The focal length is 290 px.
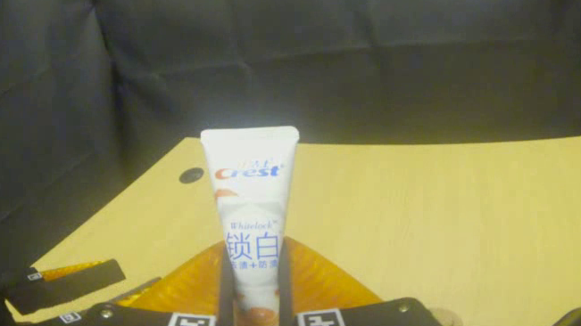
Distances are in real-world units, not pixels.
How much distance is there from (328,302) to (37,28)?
1037 mm

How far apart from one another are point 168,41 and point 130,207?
504 mm

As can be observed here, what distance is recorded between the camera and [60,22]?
0.59 metres

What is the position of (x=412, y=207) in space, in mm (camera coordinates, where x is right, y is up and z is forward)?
(178, -79, 390)

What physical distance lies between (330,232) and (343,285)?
0.967ft

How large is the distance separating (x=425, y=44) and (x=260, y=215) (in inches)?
19.13

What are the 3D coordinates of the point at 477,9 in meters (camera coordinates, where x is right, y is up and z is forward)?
(0.336, 0.267, 0.344)

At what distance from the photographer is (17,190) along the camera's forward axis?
610 millimetres

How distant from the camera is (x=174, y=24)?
61.8 centimetres

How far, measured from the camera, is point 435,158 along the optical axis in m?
0.46

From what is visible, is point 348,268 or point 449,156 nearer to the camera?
point 348,268

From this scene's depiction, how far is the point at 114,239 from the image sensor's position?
1.434ft

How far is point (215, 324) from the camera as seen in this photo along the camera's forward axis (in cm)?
7.1

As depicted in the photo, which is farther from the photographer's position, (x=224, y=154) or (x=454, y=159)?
(x=454, y=159)

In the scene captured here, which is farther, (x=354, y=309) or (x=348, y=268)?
(x=348, y=268)

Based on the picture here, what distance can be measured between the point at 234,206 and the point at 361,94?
1.668ft

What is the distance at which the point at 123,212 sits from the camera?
0.51 metres

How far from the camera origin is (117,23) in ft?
2.25

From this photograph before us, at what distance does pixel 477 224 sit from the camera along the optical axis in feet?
1.06

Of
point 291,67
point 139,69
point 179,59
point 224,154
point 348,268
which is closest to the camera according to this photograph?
point 224,154

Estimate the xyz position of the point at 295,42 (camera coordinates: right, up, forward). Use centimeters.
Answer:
(1.6, 27.9, 54.3)

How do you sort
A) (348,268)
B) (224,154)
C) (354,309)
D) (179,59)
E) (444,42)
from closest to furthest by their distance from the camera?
(354,309) → (224,154) → (348,268) → (444,42) → (179,59)

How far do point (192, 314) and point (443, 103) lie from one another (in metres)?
0.56
